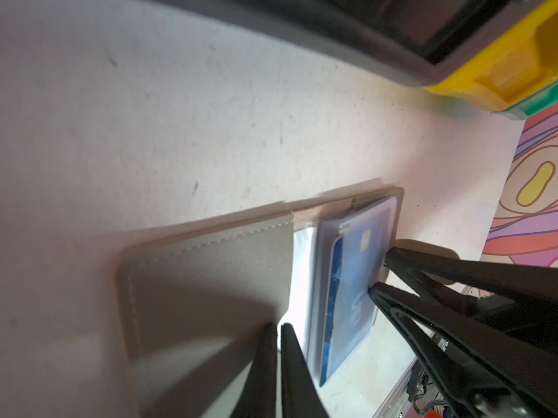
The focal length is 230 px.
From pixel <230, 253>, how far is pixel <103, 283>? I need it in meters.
Close to 0.035 m.

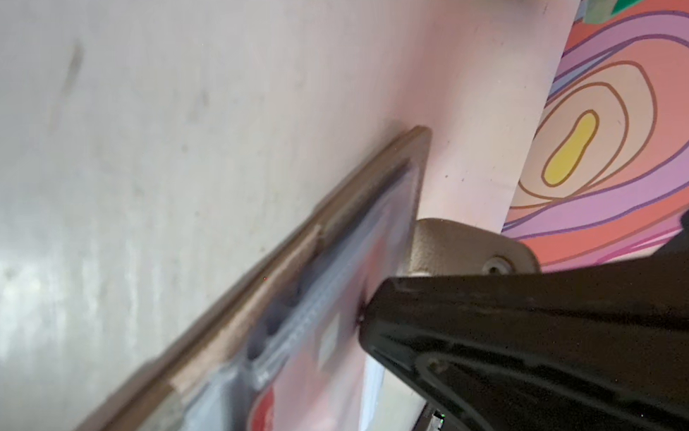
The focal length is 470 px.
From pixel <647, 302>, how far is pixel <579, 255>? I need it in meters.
Close to 0.658 m.

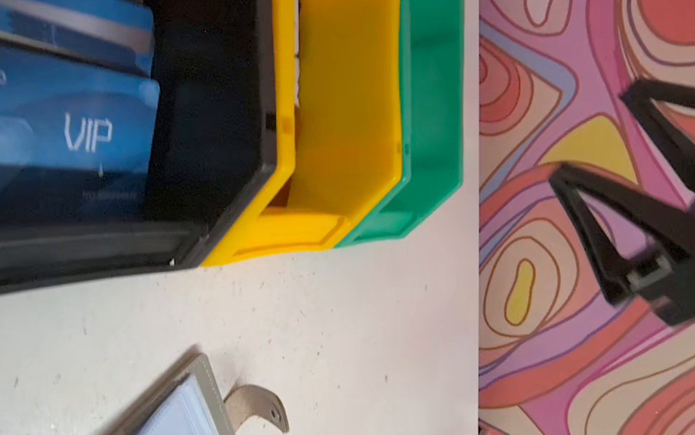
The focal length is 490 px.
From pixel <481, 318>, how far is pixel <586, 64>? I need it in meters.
Close to 0.360 m.

